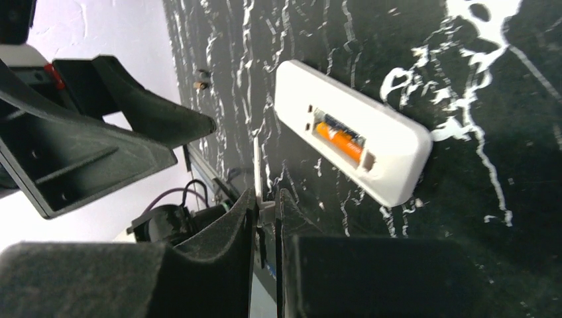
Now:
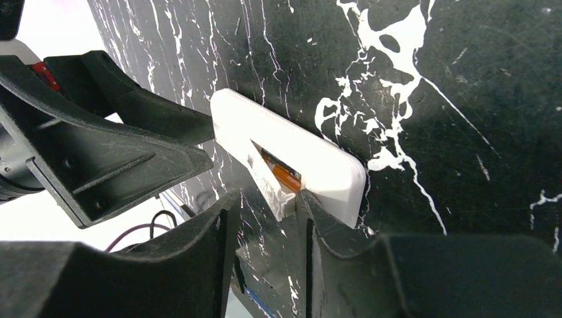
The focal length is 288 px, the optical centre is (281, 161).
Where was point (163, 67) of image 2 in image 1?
[225, 38]
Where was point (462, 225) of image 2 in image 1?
[523, 196]
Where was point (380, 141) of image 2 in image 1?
[448, 111]
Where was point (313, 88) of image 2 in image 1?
[386, 58]
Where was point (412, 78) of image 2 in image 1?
[497, 47]
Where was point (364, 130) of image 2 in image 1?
[433, 100]
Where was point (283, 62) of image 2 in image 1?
[359, 32]
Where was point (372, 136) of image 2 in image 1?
[440, 106]
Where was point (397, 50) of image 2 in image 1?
[486, 19]
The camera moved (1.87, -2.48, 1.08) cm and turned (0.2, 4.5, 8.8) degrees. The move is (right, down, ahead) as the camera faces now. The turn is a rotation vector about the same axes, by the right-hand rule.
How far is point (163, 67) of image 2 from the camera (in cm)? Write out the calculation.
Same point in image 1: (225, 38)
Lens distortion: small
Without the rotation = (225, 38) rotated by (-0.2, -4.5, -8.8) degrees = (183, 49)
Disparity in x = 183 - 163 = 20 px
Pixels from centre = 183 - 281 = -98 px
Depth = (focal length * move right - pixels from centre * move ahead) / disparity = (288 * 1.87 - (-98) * 1.08) / 20 = (538.56 - (-105.84)) / 20 = 644.4 / 20 = 32.2 cm
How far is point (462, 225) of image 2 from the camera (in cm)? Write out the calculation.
Same point in image 1: (523, 196)
Lens distortion: small
Without the rotation = (523, 196) rotated by (-0.2, -4.5, -8.8) degrees = (489, 161)
Disparity in y = 161 - 225 = -64 px
Pixels from centre = 161 - 161 = 0 px
Depth = (focal length * move down - pixels from centre * move ahead) / disparity = (288 * (-2.48) - 0 * 1.08) / (-64) = (-714.24 - 0) / (-64) = -714.24 / (-64) = 11.2 cm
